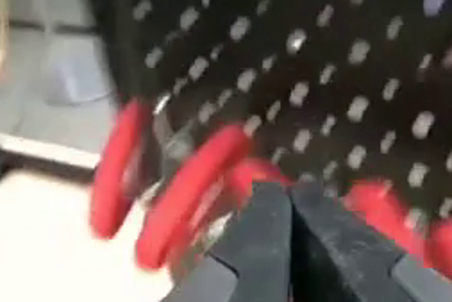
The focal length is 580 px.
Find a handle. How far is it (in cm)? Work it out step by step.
Pixel: (181, 208)
Opposite edges: (170, 182), (206, 208)
Apparent size = sqrt((206 - 170)^2 + (208 - 182)^2) = 44 px
Physical size ≈ 1.8 cm
Distance = focal length * physical size / apparent size = 580 * 1.8 / 44 = 23.7 cm
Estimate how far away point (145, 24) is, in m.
0.24
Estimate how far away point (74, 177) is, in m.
0.64
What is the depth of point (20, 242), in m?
0.58
